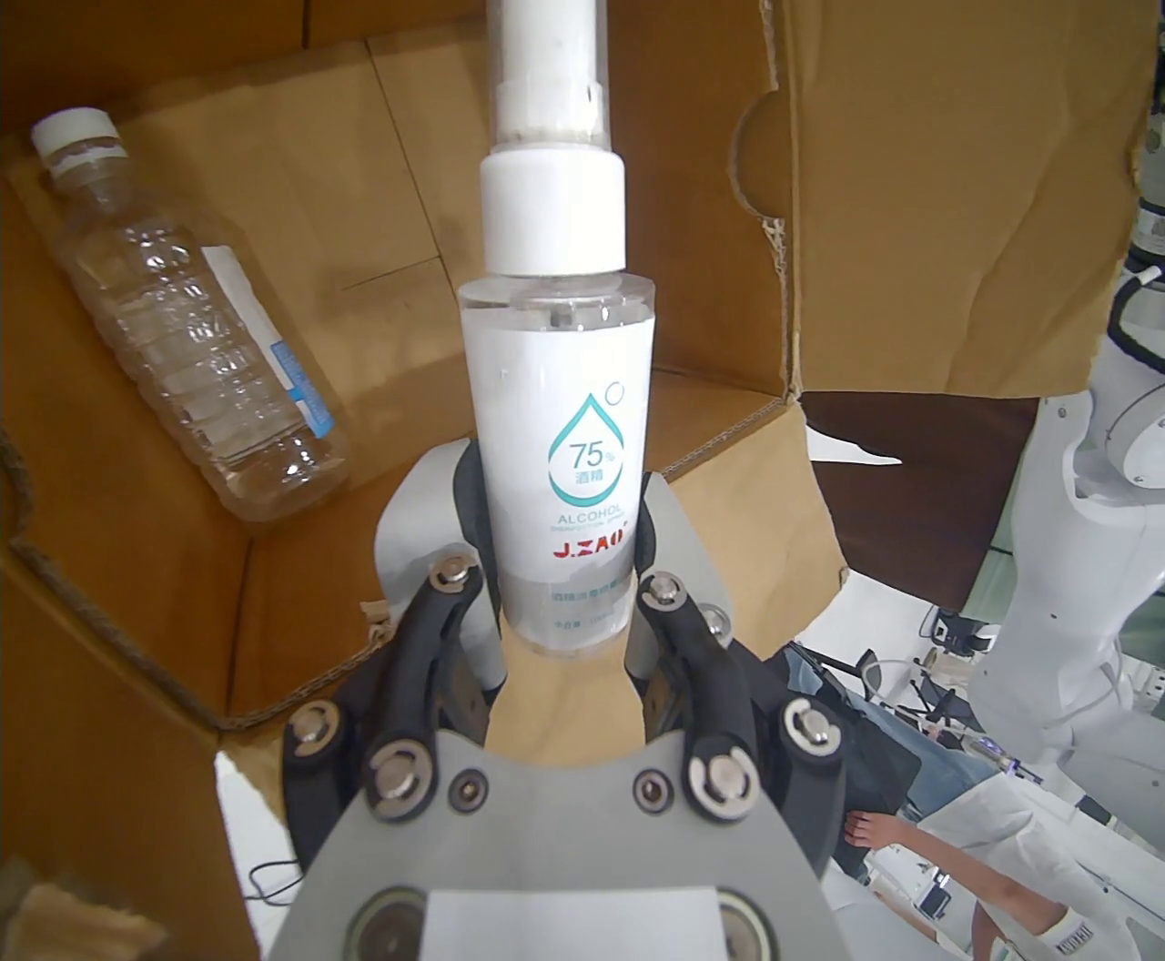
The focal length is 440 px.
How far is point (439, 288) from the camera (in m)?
0.273
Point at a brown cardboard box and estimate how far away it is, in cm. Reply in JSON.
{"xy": [928, 171], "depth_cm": 13.9}
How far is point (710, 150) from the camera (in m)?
0.186
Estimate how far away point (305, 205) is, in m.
0.225
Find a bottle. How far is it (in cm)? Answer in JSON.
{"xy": [556, 328], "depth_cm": 8.1}
